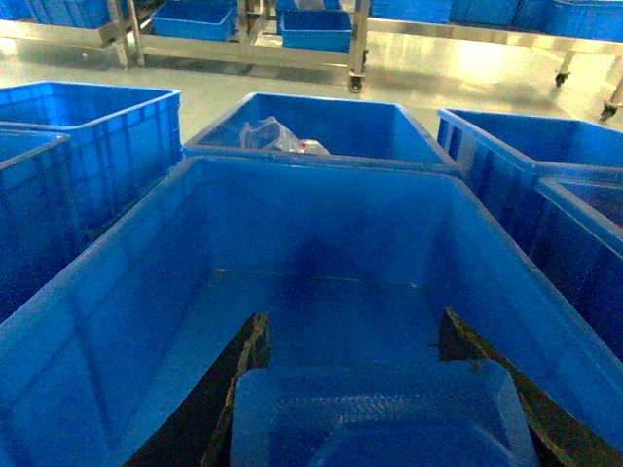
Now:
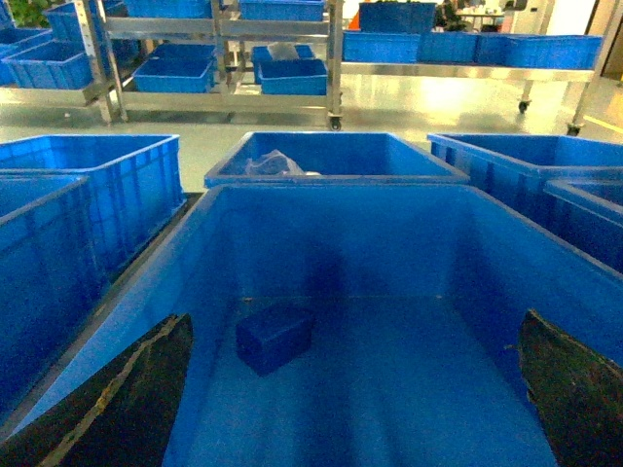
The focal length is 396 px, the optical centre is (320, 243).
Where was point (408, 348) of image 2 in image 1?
[369, 338]
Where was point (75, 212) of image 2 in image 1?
[52, 172]
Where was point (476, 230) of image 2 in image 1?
[452, 225]
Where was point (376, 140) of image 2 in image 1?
[382, 112]
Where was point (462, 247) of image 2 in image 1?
[439, 241]
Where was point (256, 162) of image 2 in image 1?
[253, 127]
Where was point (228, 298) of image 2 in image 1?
[198, 270]
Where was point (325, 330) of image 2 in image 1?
[291, 311]
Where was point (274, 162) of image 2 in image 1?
[270, 129]
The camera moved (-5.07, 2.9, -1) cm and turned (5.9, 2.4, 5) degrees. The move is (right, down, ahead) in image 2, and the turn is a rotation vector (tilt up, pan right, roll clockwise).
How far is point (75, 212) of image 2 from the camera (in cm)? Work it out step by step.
Match in image 1: (52, 172)
Lens distortion: small
Without the rotation = (52, 172) rotated by (-5.9, -2.4, -5) degrees = (26, 237)
Shift in x = 26 - 75 = -49 px
Pixels from centre = 26 - 320 = -294 px
Depth = (focal length * move right - pixels from centre * move ahead) / shift = (396 * (-5.07) - (-294) * (-1)) / (-49) = (-2007.72 - 294) / (-49) = -2301.72 / (-49) = 47.0 cm
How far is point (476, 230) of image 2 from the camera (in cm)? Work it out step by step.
Match in image 1: (452, 225)
Lens distortion: small
Without the rotation = (452, 225) rotated by (-5.9, -2.4, -5) degrees = (433, 255)
Shift in x = 433 - 476 = -43 px
Pixels from centre = 433 - 320 = 113 px
Depth = (focal length * move right - pixels from centre * move ahead) / shift = (396 * (-5.07) - 113 * (-1)) / (-43) = (-2007.72 - (-113)) / (-43) = -1894.72 / (-43) = 44.1 cm
